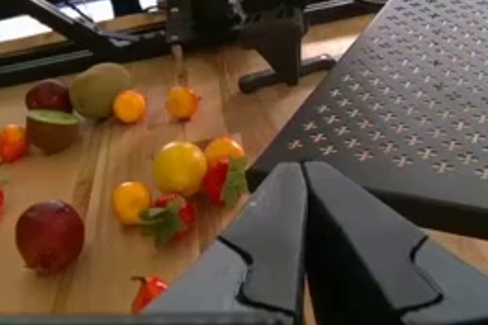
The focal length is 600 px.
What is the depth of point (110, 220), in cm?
46.6
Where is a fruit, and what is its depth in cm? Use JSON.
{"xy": [49, 229], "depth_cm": 40.6}
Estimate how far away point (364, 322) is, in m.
0.069
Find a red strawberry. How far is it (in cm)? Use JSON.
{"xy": [169, 218], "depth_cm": 42.0}
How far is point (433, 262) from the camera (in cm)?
6.8
